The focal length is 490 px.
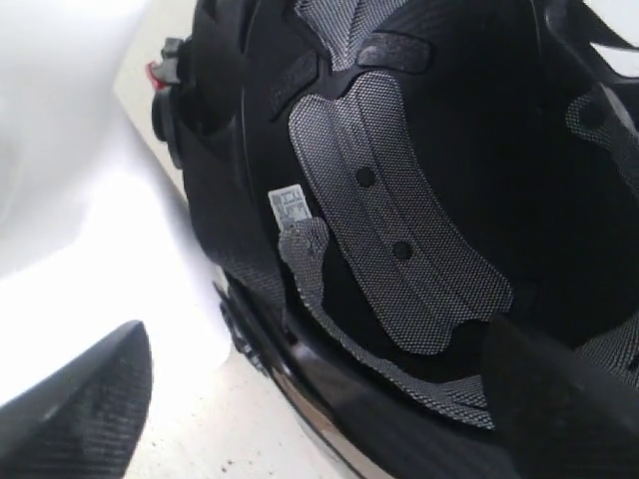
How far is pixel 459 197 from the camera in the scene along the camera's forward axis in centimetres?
29.9

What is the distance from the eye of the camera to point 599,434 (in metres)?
0.072

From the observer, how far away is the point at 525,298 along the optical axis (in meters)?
0.272

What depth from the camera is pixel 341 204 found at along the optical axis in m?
0.288

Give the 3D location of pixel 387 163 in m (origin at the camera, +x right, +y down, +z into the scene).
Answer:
(0.043, -0.034, 0.305)

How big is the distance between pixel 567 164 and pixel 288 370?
0.643 feet

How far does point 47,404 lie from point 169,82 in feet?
0.449

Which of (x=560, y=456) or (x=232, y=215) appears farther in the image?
(x=232, y=215)

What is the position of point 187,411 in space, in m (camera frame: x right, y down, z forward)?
(-0.067, 0.099, 0.254)

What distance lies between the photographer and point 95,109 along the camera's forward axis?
30.2 cm

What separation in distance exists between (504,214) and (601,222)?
0.053 metres

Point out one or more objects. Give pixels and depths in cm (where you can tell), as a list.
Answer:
- small white label (288, 205)
- black helmet (399, 150): 30.5 cm

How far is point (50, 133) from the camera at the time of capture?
0.290 metres

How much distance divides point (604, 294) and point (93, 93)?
30.7 cm

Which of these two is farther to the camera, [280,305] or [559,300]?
[559,300]

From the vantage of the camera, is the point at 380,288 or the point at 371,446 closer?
the point at 371,446

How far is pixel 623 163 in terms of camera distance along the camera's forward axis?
0.762 ft

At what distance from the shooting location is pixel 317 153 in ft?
0.936
